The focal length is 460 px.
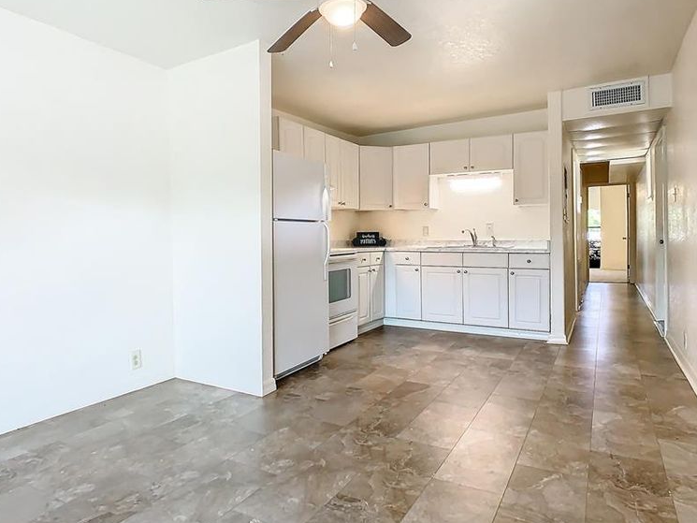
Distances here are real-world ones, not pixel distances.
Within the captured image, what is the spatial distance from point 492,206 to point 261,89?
3251 mm

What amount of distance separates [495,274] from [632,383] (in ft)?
5.41

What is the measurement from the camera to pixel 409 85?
13.0 feet

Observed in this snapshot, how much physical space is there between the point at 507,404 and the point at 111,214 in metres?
2.90

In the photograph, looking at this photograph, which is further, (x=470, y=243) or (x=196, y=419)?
(x=470, y=243)

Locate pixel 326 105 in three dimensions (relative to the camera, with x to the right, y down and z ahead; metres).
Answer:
(-0.22, -1.58, 4.54)

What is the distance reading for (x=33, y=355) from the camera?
8.82 ft

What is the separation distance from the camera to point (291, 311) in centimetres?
345

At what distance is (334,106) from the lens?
15.0ft

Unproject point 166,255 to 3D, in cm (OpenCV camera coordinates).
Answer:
(-140, -5, 350)

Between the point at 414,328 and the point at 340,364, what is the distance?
1.58m

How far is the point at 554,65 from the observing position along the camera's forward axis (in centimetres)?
355

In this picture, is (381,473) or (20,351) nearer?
(381,473)

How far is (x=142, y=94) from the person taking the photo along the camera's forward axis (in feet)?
10.8

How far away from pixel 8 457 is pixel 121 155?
1926 mm

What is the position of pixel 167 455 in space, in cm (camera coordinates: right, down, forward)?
(-90, 96, 230)

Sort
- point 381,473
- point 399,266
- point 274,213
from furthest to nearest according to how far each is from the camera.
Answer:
point 399,266 → point 274,213 → point 381,473

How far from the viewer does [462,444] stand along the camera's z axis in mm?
2391

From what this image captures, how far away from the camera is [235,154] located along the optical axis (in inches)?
124

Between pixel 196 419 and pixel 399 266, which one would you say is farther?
pixel 399 266

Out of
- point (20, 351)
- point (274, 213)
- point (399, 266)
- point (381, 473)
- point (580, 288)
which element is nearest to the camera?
point (381, 473)

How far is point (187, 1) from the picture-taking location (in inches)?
96.8

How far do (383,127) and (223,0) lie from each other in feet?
10.9
